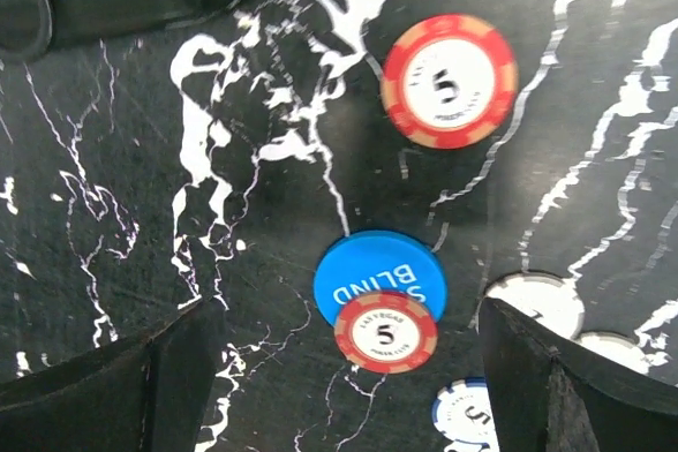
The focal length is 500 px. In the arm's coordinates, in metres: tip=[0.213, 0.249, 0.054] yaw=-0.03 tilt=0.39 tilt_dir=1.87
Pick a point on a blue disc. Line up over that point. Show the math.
Blue disc: pixel (378, 261)
Going straight down, the gripper lands at: (364, 248)
Gap right in the picture ~ 0.005 m
Gap up in the picture ~ -0.005 m
Picture right, in the arm's axes = (cos(yaw), sin(yaw)) = (cos(-0.03), sin(-0.03)) = (1.000, -0.030)
Picture up, in the arm's axes = (-sin(yaw), cos(yaw)) = (0.030, 1.000)
Move = gap right * picture right + gap up * picture up = 0.005 * (1.000, -0.030) + (-0.005) * (0.030, 1.000) = (0.005, -0.005) m
New position = tip + move = (0.213, 0.249) + (0.005, -0.005) = (0.218, 0.244) m
Length of the move = sqrt(0.005**2 + (-0.005)**2) = 0.007 m
Already lined up (within 0.02 m)? 0.007 < 0.02, so yes
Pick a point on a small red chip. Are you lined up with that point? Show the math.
Small red chip: pixel (385, 329)
Going straight down, the gripper lands at: (364, 248)
Gap right in the picture ~ 0.009 m
Gap up in the picture ~ -0.034 m
Picture right, in the arm's axes = (cos(yaw), sin(yaw)) = (cos(-0.03), sin(-0.03)) = (1.000, -0.030)
Picture up, in the arm's axes = (-sin(yaw), cos(yaw)) = (0.030, 1.000)
Move = gap right * picture right + gap up * picture up = 0.009 * (1.000, -0.030) + (-0.034) * (0.030, 1.000) = (0.008, -0.034) m
New position = tip + move = (0.213, 0.249) + (0.008, -0.034) = (0.221, 0.215) m
Length of the move = sqrt(0.008**2 + (-0.034)**2) = 0.035 m
Lined up (within 0.02 m)? 0.035 >= 0.02, so no
